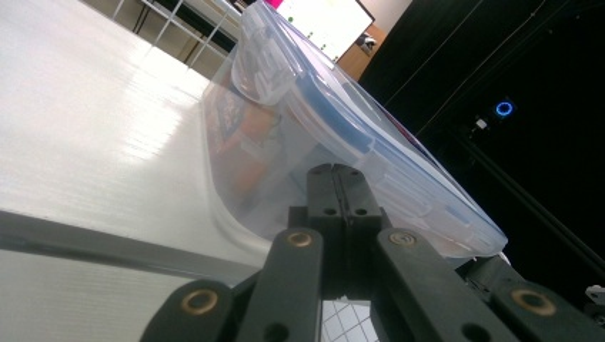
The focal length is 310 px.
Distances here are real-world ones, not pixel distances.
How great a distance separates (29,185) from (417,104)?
4.622 feet

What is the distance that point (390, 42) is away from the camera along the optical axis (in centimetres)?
194.7

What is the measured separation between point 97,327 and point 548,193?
1.345 meters

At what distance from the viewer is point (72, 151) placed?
10.1 cm

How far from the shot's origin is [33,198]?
82 mm

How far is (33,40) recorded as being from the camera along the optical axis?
126 mm

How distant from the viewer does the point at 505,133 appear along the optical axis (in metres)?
1.245

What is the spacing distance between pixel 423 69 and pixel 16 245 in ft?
4.582

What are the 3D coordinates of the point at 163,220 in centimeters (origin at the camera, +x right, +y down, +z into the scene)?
(-4.9, 1.7, 10.8)

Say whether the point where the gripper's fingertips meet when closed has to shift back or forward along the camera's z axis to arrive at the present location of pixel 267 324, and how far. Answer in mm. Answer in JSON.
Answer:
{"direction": "back", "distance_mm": 64}

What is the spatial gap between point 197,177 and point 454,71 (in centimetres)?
139.7

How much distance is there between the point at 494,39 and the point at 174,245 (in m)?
1.492

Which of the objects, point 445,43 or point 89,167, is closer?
point 89,167

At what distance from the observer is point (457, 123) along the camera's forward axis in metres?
1.373

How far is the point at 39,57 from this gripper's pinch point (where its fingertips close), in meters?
0.125

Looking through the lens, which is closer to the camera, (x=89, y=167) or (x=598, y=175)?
(x=89, y=167)

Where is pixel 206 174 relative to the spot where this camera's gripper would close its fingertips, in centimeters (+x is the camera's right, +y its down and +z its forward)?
(-5.2, -0.6, 2.2)

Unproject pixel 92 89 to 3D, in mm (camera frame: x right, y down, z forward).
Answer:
(-89, -35, 130)

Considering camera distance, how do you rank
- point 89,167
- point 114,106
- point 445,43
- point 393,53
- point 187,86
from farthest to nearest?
point 393,53 > point 445,43 > point 187,86 > point 114,106 > point 89,167

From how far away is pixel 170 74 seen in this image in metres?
0.190

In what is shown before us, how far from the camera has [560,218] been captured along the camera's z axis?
3.435 ft

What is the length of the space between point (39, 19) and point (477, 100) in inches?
58.57

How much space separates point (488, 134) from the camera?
128.6 centimetres

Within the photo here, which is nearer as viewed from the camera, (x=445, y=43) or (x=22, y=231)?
(x=22, y=231)

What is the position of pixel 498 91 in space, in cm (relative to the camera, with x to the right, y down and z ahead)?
(82.3, -33.4, 129.2)

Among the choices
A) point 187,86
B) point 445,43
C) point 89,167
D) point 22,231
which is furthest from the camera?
point 445,43

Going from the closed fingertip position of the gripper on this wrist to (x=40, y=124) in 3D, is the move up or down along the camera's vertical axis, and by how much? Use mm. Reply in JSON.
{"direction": "up", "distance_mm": 23}
